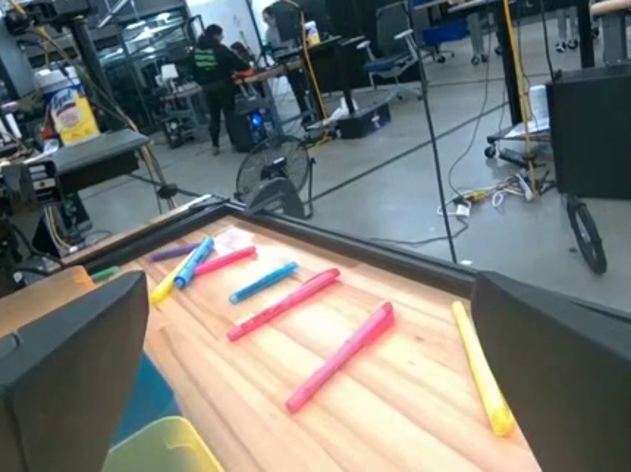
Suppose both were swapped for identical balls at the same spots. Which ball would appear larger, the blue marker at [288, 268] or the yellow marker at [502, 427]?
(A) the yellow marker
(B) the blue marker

A

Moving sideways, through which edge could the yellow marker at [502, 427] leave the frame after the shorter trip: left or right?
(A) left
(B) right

B

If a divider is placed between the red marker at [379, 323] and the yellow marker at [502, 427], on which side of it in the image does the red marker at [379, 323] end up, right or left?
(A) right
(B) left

B

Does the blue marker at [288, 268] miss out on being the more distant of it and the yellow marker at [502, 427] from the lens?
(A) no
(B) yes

A

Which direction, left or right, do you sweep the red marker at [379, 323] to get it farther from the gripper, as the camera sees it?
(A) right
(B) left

A

